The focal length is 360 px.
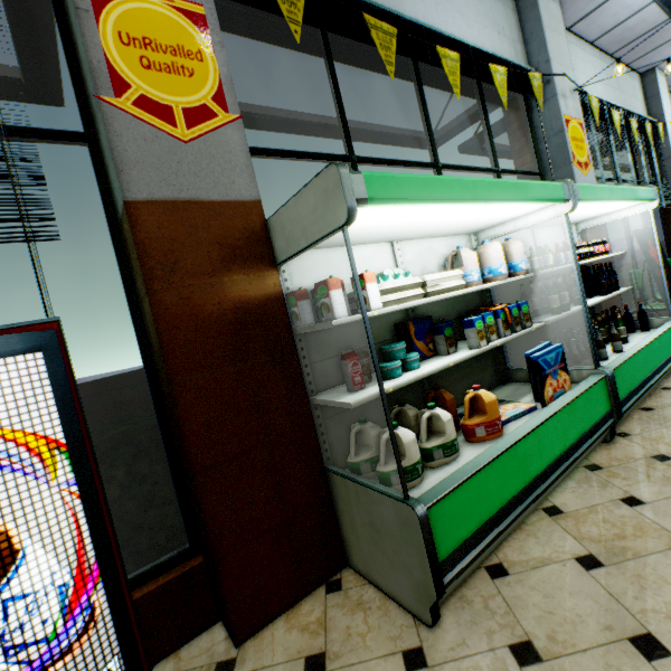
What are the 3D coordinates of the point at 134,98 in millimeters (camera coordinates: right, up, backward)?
(-983, 1161, -1747)

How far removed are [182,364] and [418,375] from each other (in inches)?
51.4

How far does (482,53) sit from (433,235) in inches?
98.5

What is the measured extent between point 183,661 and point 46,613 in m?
0.98

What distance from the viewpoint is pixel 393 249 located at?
276 cm

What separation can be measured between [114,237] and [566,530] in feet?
9.80

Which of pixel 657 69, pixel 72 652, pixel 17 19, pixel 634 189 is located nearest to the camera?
pixel 72 652

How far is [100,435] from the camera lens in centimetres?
224

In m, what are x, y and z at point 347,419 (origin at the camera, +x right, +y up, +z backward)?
(0.08, -0.56, -2.40)

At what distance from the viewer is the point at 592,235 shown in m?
4.61

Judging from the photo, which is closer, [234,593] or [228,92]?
[234,593]

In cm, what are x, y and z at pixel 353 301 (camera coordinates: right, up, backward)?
(12, 22, -232)

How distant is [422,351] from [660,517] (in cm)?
157

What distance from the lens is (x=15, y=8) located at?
228 centimetres

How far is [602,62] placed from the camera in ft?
20.2

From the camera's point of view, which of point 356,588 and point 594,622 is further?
point 356,588

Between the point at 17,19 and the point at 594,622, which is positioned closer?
the point at 594,622

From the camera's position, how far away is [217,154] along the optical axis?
195 cm

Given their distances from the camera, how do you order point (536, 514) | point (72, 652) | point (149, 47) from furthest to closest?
point (536, 514) → point (149, 47) → point (72, 652)

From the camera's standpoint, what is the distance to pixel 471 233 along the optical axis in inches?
129

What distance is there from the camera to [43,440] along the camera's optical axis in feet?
3.98

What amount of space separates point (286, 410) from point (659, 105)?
33.4ft

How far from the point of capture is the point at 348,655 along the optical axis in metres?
1.61
